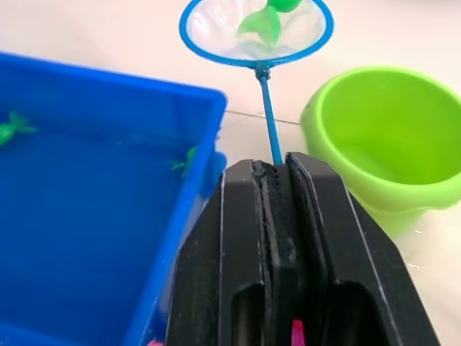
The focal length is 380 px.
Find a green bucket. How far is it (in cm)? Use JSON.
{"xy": [393, 144], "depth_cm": 30.6}
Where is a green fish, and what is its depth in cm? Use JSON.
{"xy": [272, 4], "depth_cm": 19.2}
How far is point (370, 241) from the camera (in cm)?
6.4
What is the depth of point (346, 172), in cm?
22.1
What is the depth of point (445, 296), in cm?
27.2
